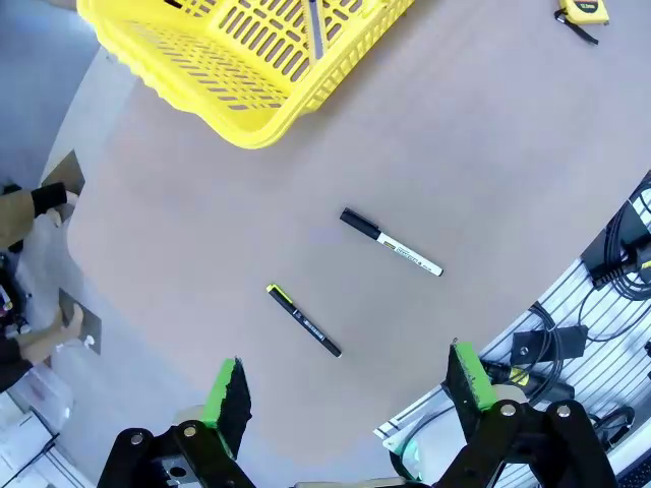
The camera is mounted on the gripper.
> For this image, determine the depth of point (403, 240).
Its depth is about 0.425 meters.
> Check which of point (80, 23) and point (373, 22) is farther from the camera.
Point (80, 23) is more distant.
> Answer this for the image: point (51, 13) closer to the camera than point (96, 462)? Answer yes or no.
Yes.
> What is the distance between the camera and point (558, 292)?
About 0.534 meters from the camera.
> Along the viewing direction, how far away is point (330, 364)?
Somewhere near 0.491 meters.
